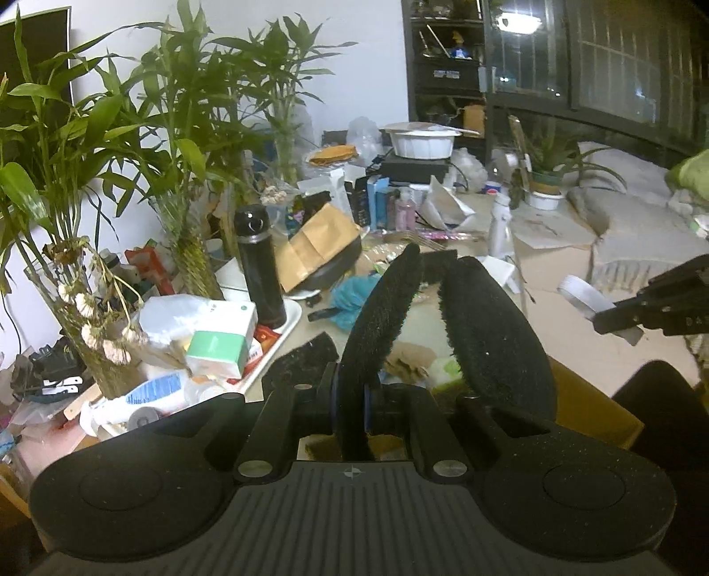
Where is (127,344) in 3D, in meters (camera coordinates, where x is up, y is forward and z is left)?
(-0.047, 0.259, 0.214)

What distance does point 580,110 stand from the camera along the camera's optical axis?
4.934ft

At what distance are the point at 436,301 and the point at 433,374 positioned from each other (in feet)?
0.78

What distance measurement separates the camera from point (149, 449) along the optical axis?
0.06 metres

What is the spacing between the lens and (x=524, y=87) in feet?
5.56

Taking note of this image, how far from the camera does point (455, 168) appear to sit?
3.893ft

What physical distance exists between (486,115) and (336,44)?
31.10 inches

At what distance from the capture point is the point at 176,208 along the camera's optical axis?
1.688 ft

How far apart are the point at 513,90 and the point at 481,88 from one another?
3.036 ft

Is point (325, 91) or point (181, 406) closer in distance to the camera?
point (181, 406)

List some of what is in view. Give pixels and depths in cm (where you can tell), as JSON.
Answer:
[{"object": "white tray", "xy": [292, 316], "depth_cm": 65.7}, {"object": "black padded earmuff", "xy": [443, 328]}, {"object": "band", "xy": [585, 301]}]

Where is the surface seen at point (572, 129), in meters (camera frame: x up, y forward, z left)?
(1.085, 1.589, -1.449)

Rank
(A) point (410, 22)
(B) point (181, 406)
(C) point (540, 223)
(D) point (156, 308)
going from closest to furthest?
(B) point (181, 406)
(D) point (156, 308)
(A) point (410, 22)
(C) point (540, 223)

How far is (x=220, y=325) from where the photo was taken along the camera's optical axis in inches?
20.17

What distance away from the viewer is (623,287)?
3.961 feet

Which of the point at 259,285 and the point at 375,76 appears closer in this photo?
the point at 259,285

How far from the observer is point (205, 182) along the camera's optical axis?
54.2cm

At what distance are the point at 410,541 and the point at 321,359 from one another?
1.307 ft
